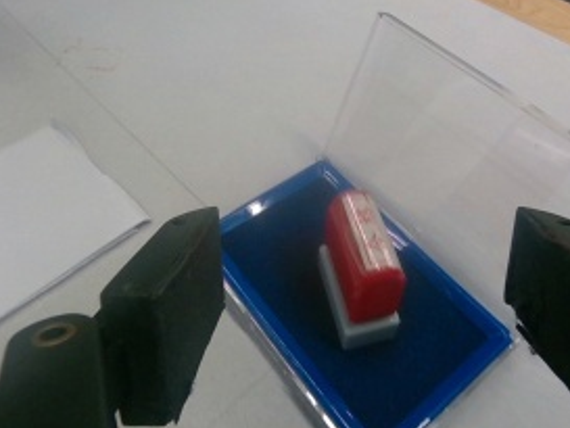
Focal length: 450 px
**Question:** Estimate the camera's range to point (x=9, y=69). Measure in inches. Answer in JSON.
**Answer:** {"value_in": 13.3}

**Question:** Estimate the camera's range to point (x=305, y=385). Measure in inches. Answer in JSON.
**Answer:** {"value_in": 7.2}

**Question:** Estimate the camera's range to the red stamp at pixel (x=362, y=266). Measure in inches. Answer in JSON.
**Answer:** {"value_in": 6.4}

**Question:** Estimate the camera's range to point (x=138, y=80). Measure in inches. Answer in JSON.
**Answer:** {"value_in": 12.8}

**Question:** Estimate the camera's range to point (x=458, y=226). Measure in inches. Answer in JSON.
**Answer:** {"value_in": 9.3}

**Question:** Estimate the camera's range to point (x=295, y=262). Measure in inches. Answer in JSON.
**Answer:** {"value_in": 8.4}

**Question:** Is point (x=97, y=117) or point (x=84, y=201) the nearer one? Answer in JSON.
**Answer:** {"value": "point (x=84, y=201)"}

